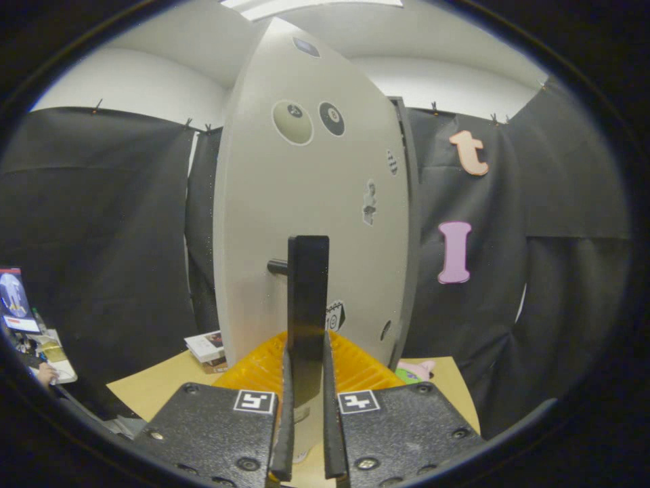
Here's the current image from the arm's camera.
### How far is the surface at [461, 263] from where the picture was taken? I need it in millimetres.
840 millimetres

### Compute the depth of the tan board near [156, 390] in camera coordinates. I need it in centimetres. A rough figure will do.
42 centimetres

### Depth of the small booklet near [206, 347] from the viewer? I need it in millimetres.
647 millimetres

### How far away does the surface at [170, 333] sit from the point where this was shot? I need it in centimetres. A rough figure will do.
94 centimetres

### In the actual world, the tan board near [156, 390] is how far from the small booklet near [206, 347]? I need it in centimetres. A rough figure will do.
30 centimetres

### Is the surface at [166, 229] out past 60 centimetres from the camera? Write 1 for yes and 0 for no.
1

